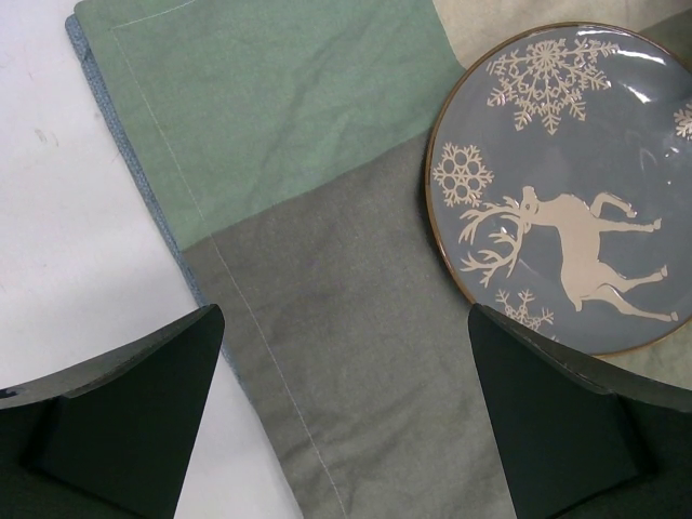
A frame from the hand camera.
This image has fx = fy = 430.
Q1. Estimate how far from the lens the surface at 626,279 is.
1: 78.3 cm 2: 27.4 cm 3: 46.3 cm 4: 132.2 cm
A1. 2: 27.4 cm

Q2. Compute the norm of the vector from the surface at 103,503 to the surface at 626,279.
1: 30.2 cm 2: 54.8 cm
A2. 1: 30.2 cm

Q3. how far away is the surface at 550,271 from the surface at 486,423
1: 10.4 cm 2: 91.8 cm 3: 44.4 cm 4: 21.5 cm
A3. 1: 10.4 cm

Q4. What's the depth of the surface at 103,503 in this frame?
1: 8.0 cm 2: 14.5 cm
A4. 1: 8.0 cm

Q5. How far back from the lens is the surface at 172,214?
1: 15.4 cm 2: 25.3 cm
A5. 2: 25.3 cm

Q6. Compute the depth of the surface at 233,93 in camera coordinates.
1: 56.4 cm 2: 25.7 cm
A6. 2: 25.7 cm

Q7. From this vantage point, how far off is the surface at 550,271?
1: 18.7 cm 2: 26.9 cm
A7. 2: 26.9 cm

